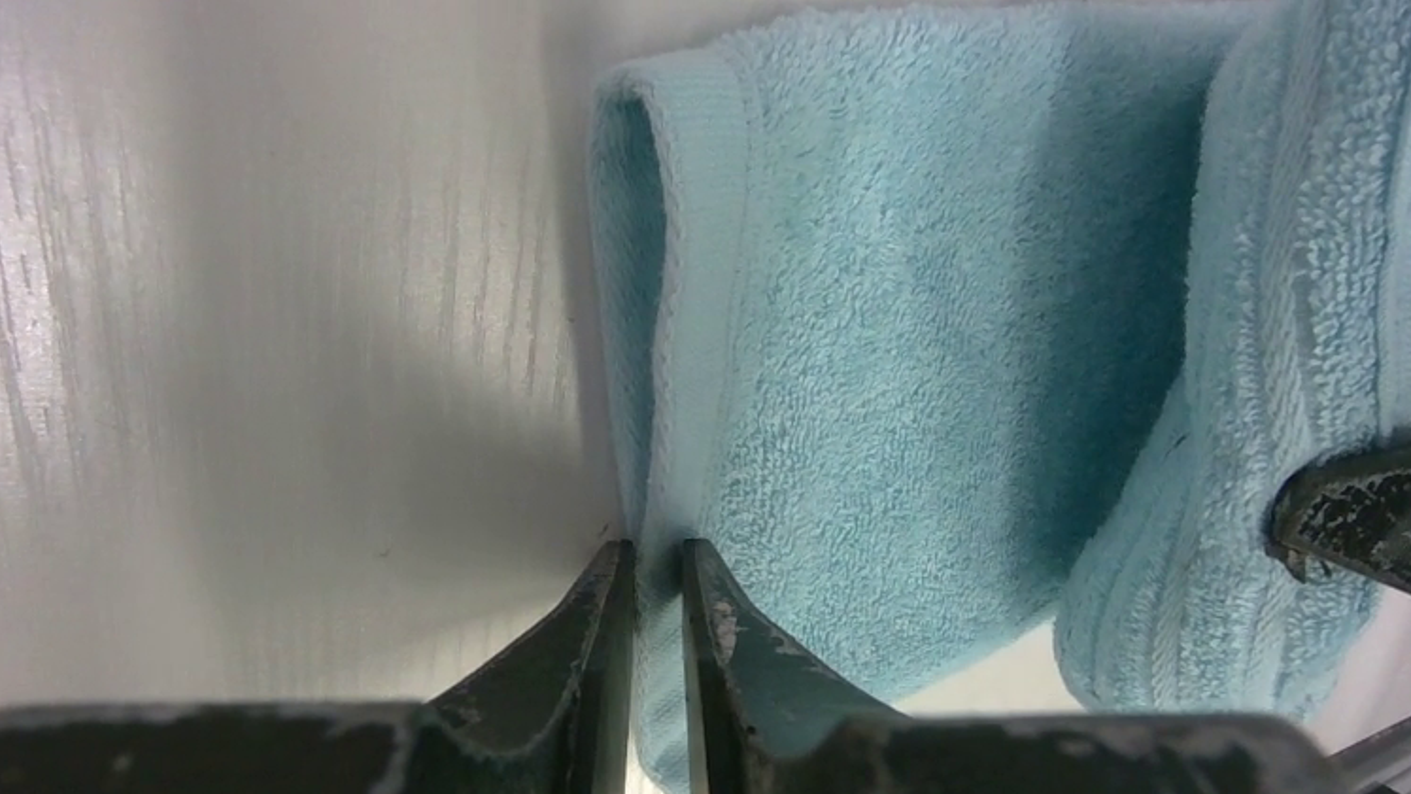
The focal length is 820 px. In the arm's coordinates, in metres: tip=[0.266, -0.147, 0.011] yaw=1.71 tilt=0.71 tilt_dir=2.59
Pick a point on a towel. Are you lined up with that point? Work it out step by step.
Towel: pixel (1190, 626)
Spot straight below the gripper: (640, 543)
Error right in the picture ≈ 0.079 m
Error up in the picture ≈ -0.010 m
Picture right, in the arm's axes = (cos(yaw), sin(yaw)) = (cos(1.71), sin(1.71)) = (-0.139, 0.990)
Picture up, in the arm's axes = (-sin(yaw), cos(yaw)) = (-0.990, -0.139)
Move = error right × picture right + error up × picture up = 0.079 × (-0.139, 0.990) + (-0.010) × (-0.990, -0.139) = (-0.001, 0.080) m
New position = tip + move = (0.266, -0.147) + (-0.001, 0.080) = (0.265, -0.067) m
Distance to move = √((-0.001)² + 0.080²) = 0.080 m
Lined up (within 0.02 m)? 0.080 ≥ 0.02, so no
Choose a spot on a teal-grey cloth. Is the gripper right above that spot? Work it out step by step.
Teal-grey cloth: pixel (911, 248)
Spot straight below the gripper: (640, 543)
Error right in the picture ≈ 0.045 m
Error up in the picture ≈ 0.053 m
Picture right, in the arm's axes = (cos(yaw), sin(yaw)) = (cos(1.71), sin(1.71)) = (-0.139, 0.990)
Picture up, in the arm's axes = (-sin(yaw), cos(yaw)) = (-0.990, -0.139)
Move = error right × picture right + error up × picture up = 0.045 × (-0.139, 0.990) + 0.053 × (-0.990, -0.139) = (-0.059, 0.037) m
New position = tip + move = (0.266, -0.147) + (-0.059, 0.037) = (0.207, -0.110) m
Distance to move = √((-0.059)² + 0.037²) = 0.070 m
Lined up (within 0.02 m)? 0.070 ≥ 0.02, so no
